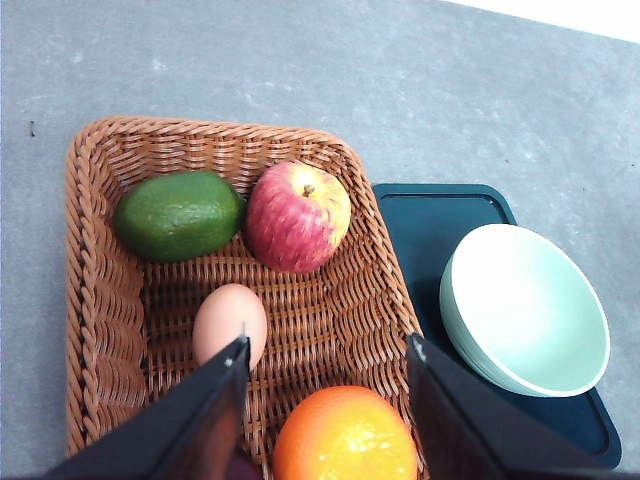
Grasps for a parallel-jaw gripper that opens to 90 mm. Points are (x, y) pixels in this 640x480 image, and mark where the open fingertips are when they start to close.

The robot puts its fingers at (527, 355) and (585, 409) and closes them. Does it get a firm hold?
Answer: Yes

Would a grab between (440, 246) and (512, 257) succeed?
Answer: No

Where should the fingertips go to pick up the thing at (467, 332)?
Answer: [[453, 234], [494, 293]]

